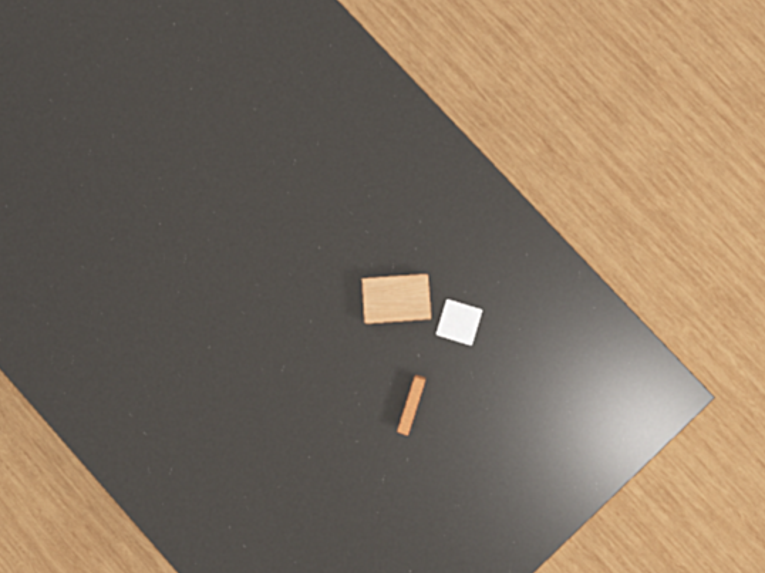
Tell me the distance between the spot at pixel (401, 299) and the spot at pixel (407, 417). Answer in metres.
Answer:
0.14
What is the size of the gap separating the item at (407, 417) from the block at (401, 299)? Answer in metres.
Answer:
0.07
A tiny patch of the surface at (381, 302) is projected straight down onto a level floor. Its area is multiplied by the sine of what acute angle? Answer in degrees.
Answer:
90
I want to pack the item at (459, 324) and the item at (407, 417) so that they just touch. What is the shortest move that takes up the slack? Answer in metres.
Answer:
0.06
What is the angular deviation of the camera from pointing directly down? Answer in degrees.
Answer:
7
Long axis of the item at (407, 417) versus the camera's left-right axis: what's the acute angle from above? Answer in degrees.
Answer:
72
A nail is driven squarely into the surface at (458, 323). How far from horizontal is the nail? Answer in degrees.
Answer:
90
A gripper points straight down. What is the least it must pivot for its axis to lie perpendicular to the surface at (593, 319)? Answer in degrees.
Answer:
0
